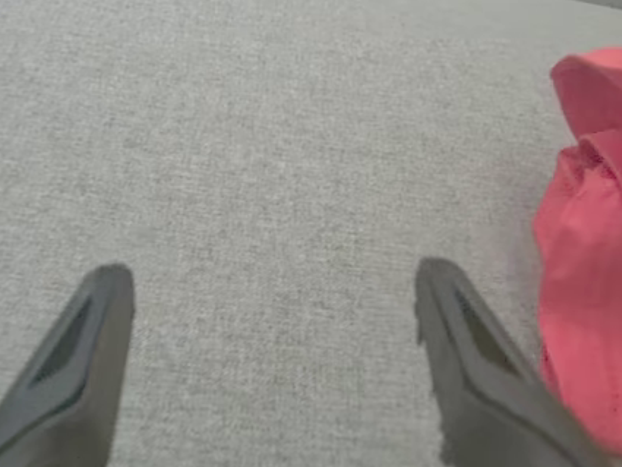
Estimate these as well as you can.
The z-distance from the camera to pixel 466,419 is 8.4 cm.
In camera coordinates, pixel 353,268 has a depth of 20.1 cm.
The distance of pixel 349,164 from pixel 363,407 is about 8.8 cm.
